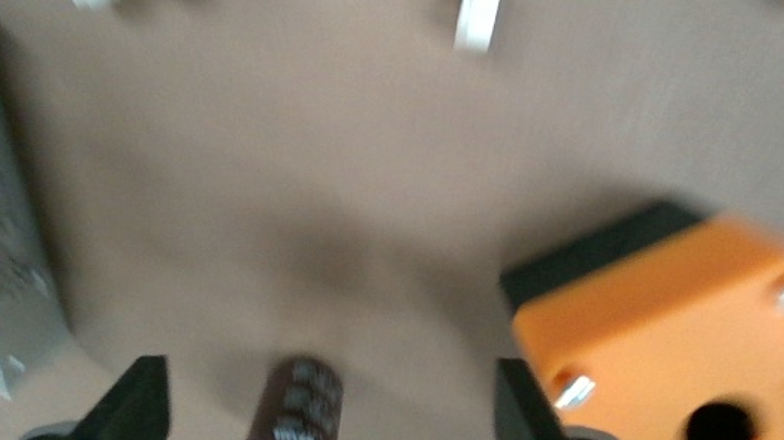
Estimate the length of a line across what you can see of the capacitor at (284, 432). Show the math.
Actual size ≈ 2.7 cm
Endpoints: (251, 429), (337, 438)
Apparent size = √((337 − 251)² + (438 − 429)²) = 86 px
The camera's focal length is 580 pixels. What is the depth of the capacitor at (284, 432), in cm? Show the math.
Depth = focal length × actual size ÷ apparent size = 580 × 2.7 ÷ 86 = 18.2 cm
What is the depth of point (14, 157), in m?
0.20
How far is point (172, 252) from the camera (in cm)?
20.5
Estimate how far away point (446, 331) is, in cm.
20.9
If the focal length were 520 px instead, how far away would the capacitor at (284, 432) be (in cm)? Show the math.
Depth = focal length × actual size ÷ apparent size = 520 × 2.7 ÷ 86 = 16.3 cm
